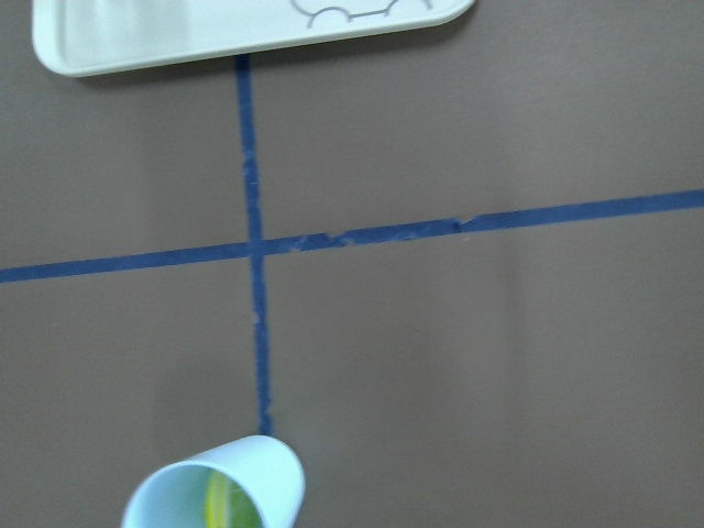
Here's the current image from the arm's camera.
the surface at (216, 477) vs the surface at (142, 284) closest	surface at (216, 477)
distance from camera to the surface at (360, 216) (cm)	32
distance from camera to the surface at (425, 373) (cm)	30
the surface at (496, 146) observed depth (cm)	30
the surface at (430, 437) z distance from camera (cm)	30
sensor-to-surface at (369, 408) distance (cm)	31
